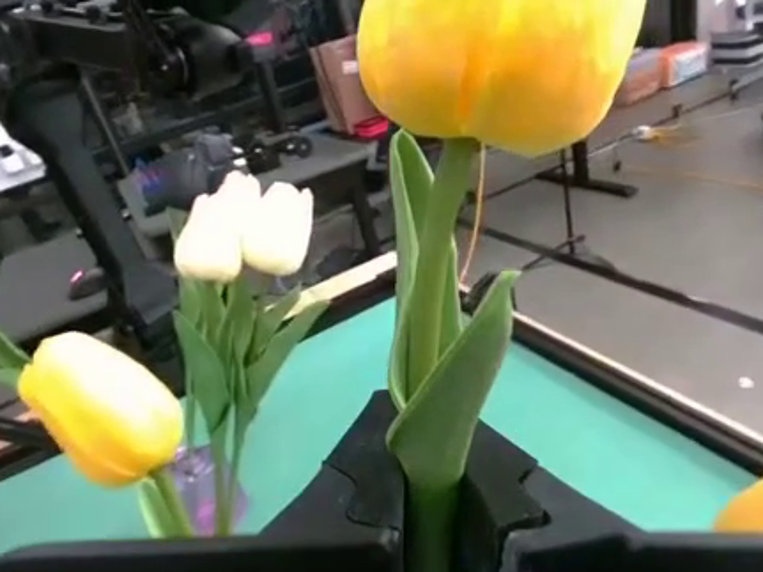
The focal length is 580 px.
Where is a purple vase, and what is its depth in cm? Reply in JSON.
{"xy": [192, 470], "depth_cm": 49.5}
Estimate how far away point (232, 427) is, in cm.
32.5
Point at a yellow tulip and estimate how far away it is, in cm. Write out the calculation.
Location: (494, 71)
Edge pixels: (363, 77), (620, 77)
Apparent size = 620 - 363 = 257 px
Actual size ≈ 3.7 cm
Distance = focal length × actual size / apparent size = 580 × 3.7 / 257 = 8.4 cm
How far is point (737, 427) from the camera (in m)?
0.46
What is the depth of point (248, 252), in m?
0.29
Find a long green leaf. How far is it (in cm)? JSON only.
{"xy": [204, 362], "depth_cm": 30.0}
